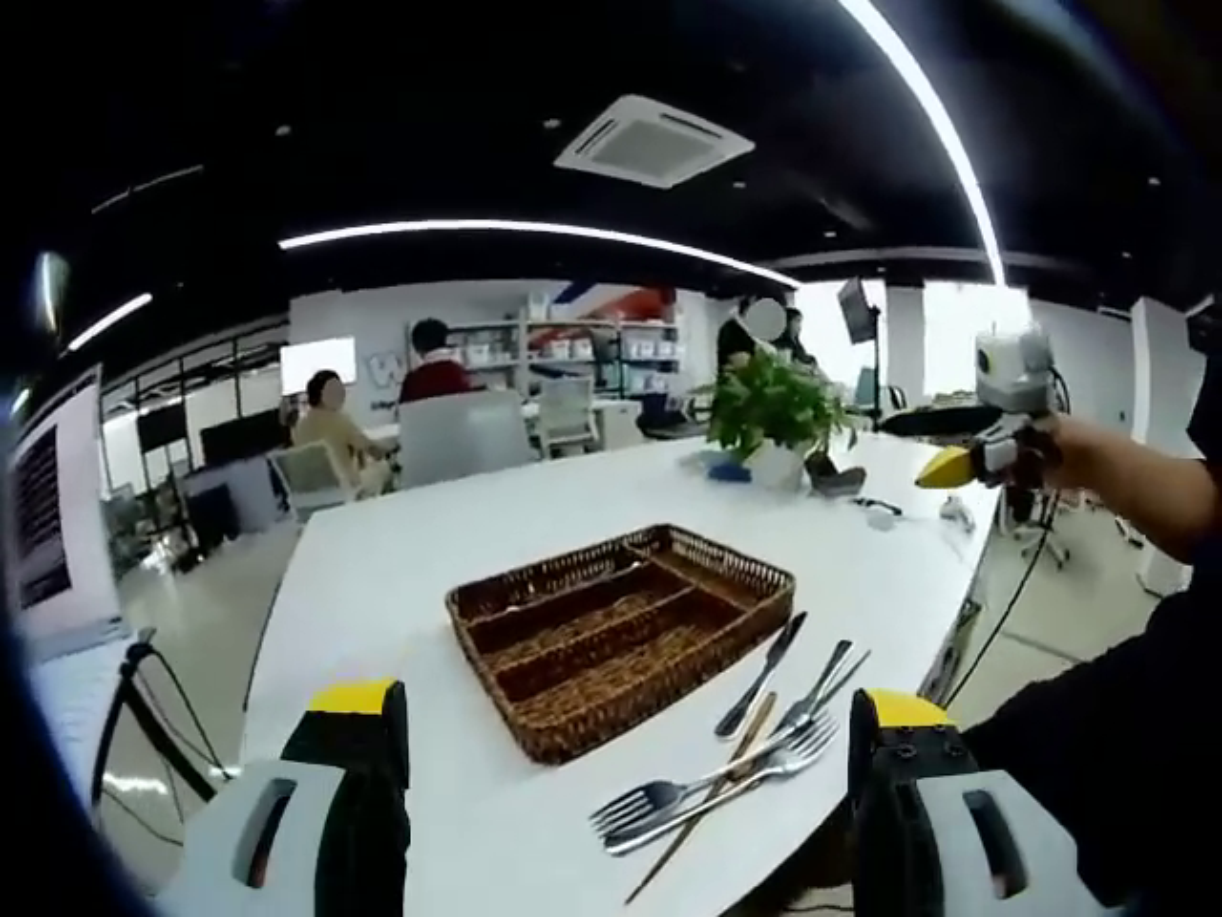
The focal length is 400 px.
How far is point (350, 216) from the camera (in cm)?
220.2
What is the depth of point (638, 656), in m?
0.397
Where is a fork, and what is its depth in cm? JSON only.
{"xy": [791, 759], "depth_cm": 25.4}
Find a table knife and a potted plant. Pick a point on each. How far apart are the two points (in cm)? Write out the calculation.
Table knife: at (736, 715), depth ~ 31.2 cm
Potted plant: at (778, 411), depth ~ 81.7 cm
Gap across the image ~ 43.4 cm
Depth gap = 81.7 - 31.2 = 50.5 cm
Total distance = sqrt(gap across the image**2 + depth gap**2) = sqrt(43.4**2 + 50.5**2) = 66.6 cm
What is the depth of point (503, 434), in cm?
129.9
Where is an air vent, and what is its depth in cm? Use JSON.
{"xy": [638, 153], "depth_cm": 178.5}
